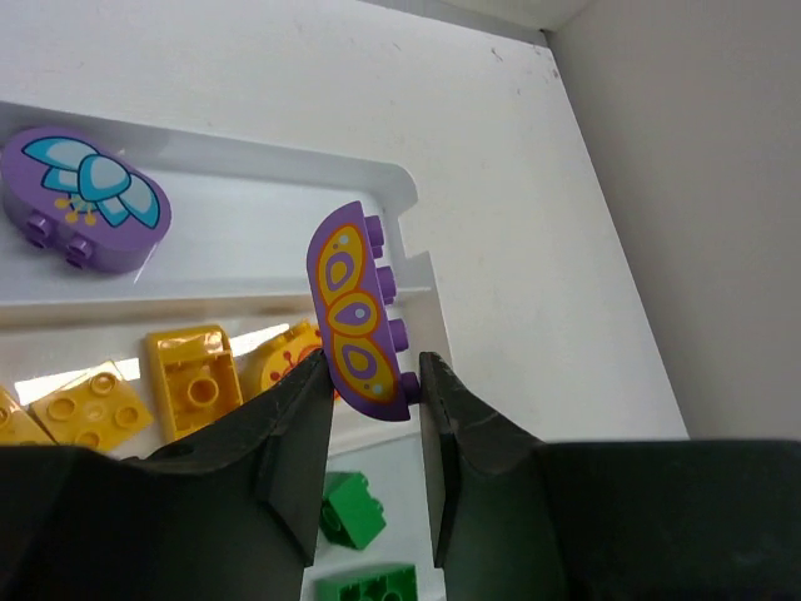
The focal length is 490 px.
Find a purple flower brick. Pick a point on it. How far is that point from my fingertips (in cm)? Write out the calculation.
Where the fingertips would meet: at (383, 360), depth ≈ 14.9 cm
Purple flower brick: at (81, 215), depth ≈ 19.4 cm
Ahead = object depth - fingertip depth = 19.4 - 14.9 = 4.5 cm
Right of the fingertips ≈ -12.3 cm
Down from the fingertips ≈ -5.3 cm
Straight-line distance = √(ahead² + right² + down²) = √(4.5² + (-12.3)² + (-5.3)²) = 14.1 cm
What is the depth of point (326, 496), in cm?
23.1
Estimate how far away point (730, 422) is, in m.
0.518
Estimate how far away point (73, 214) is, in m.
0.192
